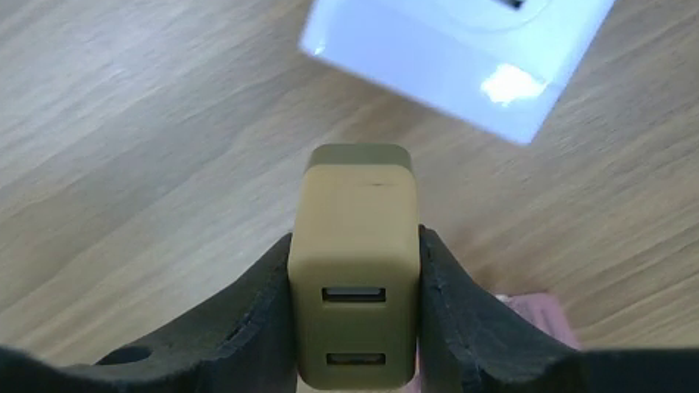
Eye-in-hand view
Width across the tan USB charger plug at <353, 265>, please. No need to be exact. Approx. 1 inch
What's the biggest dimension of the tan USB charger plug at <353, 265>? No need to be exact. Approx. 2 inches
